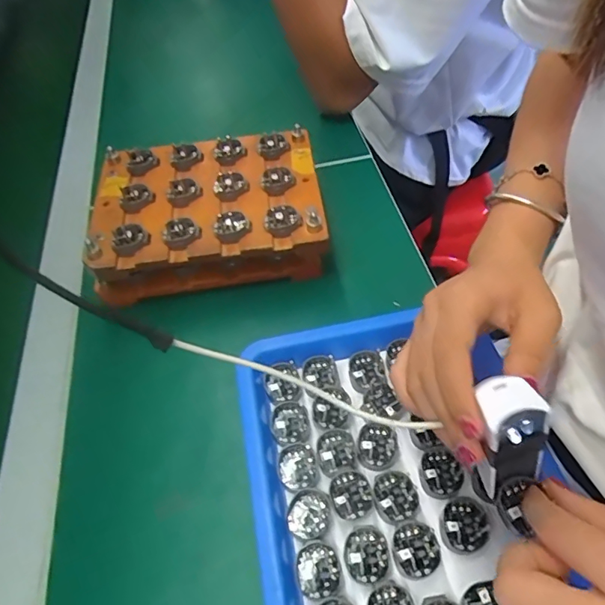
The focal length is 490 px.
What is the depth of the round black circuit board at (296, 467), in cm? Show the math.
Opposite edges: (298, 443), (298, 491)
True size ~ 3.0 cm
Size in the image = 491 - 443 = 48 px
Distance = focal length * true size / size in the image = 490 * 3.0 / 48 = 30.6 cm
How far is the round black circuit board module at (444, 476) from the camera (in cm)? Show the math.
Opposite edges: (441, 446), (442, 499)
True size ~ 3.2 cm
Size in the image = sqrt((442 - 441)**2 + (499 - 446)**2) = 53 px
Distance = focal length * true size / size in the image = 490 * 3.2 / 53 = 29.6 cm
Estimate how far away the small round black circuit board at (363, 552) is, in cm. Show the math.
Opposite edges: (366, 526), (366, 584)
True size ~ 3.3 cm
Size in the image = 584 - 526 = 58 px
Distance = focal length * true size / size in the image = 490 * 3.3 / 58 = 27.9 cm
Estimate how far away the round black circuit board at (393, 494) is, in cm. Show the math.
Opposite edges: (395, 470), (395, 525)
True size ~ 3.2 cm
Size in the image = 525 - 470 = 55 px
Distance = focal length * true size / size in the image = 490 * 3.2 / 55 = 28.5 cm
